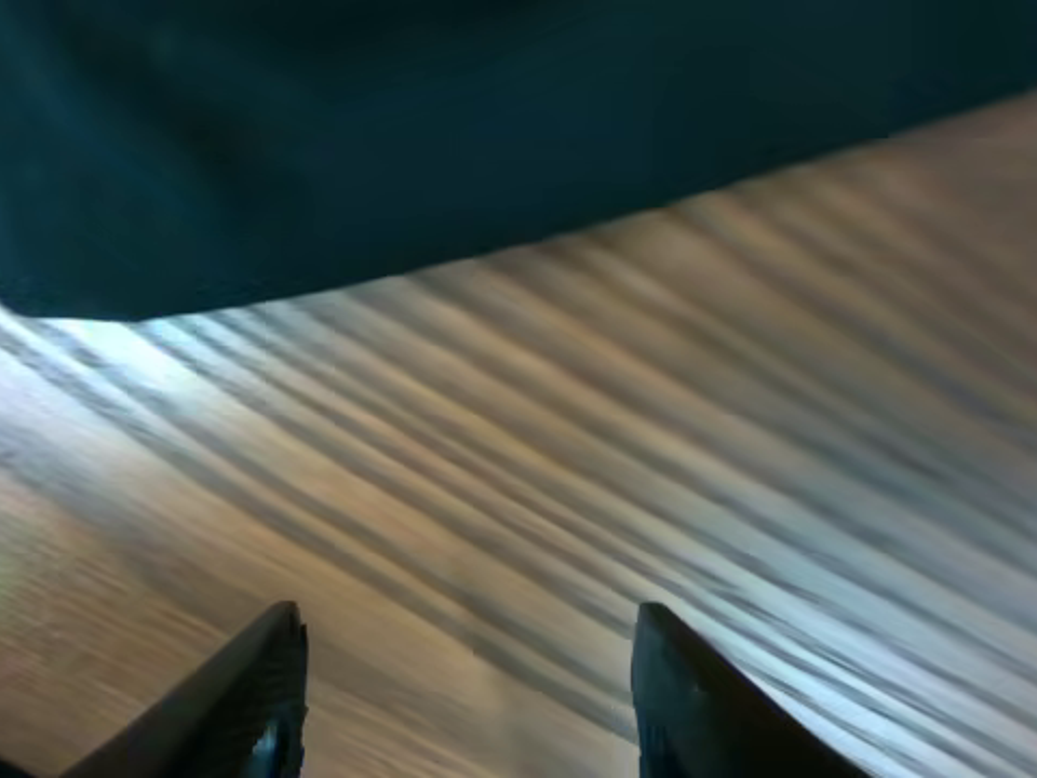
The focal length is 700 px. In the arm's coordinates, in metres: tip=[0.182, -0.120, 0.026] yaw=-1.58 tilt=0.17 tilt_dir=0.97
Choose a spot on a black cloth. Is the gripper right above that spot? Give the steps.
Black cloth: pixel (217, 152)
Going straight down, the gripper lands at: (500, 495)
Error right in the image ≈ -0.048 m
Error up in the image ≈ 0.061 m
Image right, in the arm's axes = (cos(yaw), sin(yaw)) = (cos(-1.58), sin(-1.58)) = (-0.009, -1.000)
Image up, in the arm's axes = (-sin(yaw), cos(yaw)) = (1.000, -0.009)
Move = error right · image right + error up · image up = -0.048 · (-0.009, -1.000) + 0.061 · (1.000, -0.009) = (0.061, 0.047) m
Goal = tip + move = (0.182, -0.120) + (0.061, 0.047) = (0.243, -0.073) m
Length of the move = √(0.061² + 0.047²) = 0.077 m
Lined up (within 0.02 m)? 0.077 ≥ 0.02, so no
